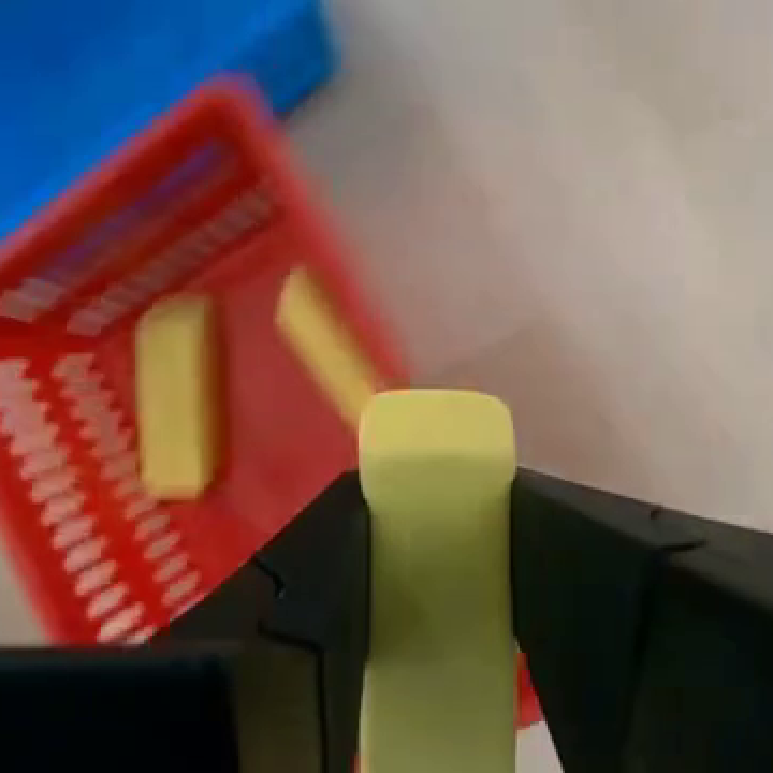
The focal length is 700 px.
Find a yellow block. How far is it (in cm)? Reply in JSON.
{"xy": [177, 357], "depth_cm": 20.5}
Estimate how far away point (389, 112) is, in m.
0.196
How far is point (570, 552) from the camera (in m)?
0.076
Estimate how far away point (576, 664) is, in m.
0.074
